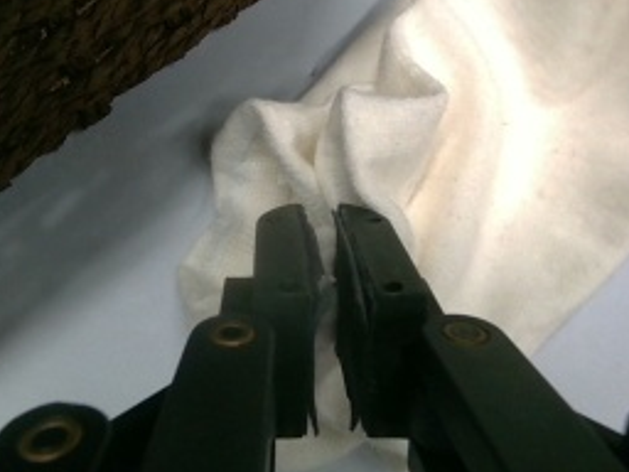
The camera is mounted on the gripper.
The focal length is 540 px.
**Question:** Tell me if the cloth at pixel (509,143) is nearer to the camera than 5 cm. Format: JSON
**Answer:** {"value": false}

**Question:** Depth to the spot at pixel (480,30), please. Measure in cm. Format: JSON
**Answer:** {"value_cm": 12.3}

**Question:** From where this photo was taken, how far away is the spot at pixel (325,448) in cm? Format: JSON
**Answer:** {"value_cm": 9.9}

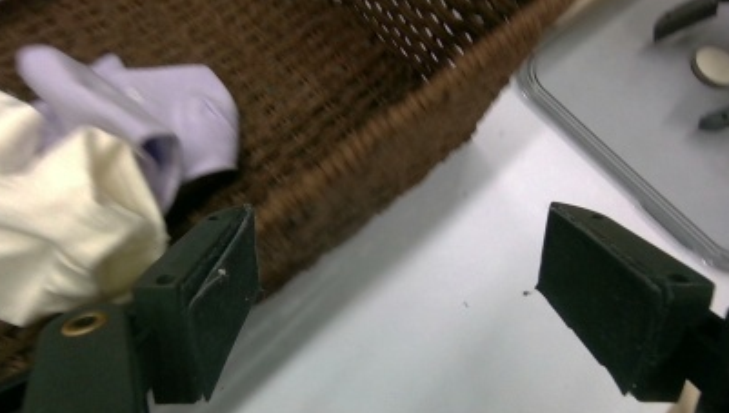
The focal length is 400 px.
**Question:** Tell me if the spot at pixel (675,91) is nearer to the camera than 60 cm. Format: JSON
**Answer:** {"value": true}

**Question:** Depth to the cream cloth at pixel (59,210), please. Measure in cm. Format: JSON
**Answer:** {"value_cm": 15.3}

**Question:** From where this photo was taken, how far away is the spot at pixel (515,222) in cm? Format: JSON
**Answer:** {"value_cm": 24.3}

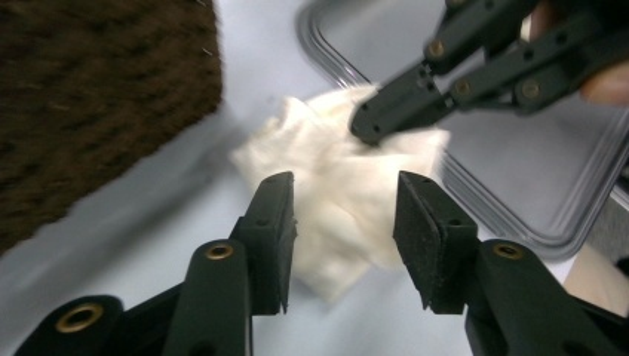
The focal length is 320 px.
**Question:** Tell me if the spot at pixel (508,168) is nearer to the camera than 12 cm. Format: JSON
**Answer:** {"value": false}

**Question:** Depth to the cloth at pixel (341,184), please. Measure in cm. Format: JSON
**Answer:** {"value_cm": 11.1}

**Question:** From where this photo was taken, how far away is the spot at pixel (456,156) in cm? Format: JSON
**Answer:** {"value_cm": 17.5}

